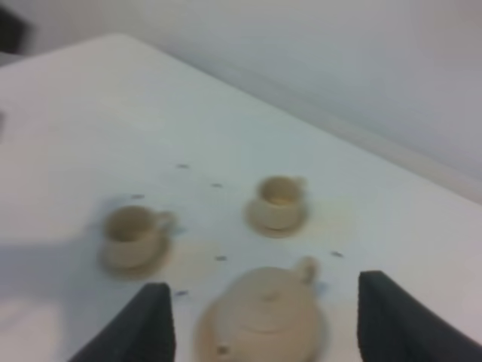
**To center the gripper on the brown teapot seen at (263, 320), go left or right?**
Right

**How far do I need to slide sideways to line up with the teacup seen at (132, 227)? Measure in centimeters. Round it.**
11 centimeters to the left

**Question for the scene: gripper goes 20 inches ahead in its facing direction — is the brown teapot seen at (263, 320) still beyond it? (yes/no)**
No

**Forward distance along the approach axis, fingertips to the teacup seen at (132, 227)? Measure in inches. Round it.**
About 13 inches

